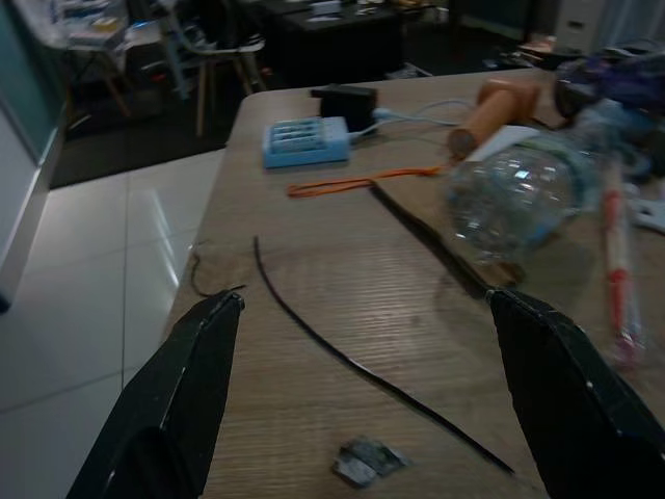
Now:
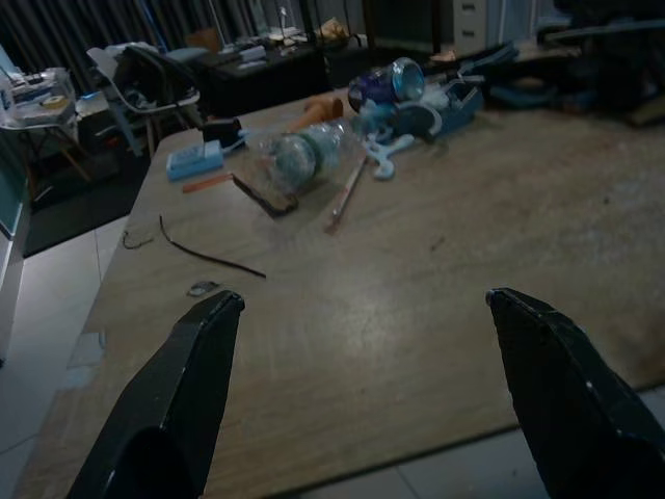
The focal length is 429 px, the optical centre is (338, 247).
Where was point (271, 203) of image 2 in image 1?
[477, 271]
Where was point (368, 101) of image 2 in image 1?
[607, 101]
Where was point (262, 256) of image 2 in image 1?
[483, 399]
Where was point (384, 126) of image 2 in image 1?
[631, 150]
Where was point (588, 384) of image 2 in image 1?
on the gripper
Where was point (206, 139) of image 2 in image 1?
[324, 114]
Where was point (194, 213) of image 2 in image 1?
[315, 245]
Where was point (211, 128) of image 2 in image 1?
[332, 97]
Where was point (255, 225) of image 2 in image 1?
[439, 304]
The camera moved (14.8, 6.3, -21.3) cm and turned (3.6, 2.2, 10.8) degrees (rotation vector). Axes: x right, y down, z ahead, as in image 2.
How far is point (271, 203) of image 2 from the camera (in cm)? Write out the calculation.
Match in image 1: (477, 271)
Lens distortion: small
Without the rotation = (477, 271) rotated by (-3.6, -2.2, -10.8) degrees = (464, 273)
Disparity in x = 464 - 271 = 193 px
Pixels from centre = 464 - 338 = 126 px
Depth = (focal length * move right - pixels from centre * move ahead) / disparity = (429 * 14.8 - 126 * (-21.3)) / 193 = (6349.2 - (-2683.8)) / 193 = 9033 / 193 = 46.8 cm
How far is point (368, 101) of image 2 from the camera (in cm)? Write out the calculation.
Match in image 1: (607, 101)
Lens distortion: small
Without the rotation = (607, 101) rotated by (-3.6, -2.2, -10.8) degrees = (551, 89)
Disparity in x = 551 - 368 = 183 px
Pixels from centre = 551 - 338 = 213 px
Depth = (focal length * move right - pixels from centre * move ahead) / disparity = (429 * 14.8 - 213 * (-21.3)) / 183 = (6349.2 - (-4536.9)) / 183 = 10886.1 / 183 = 59.5 cm
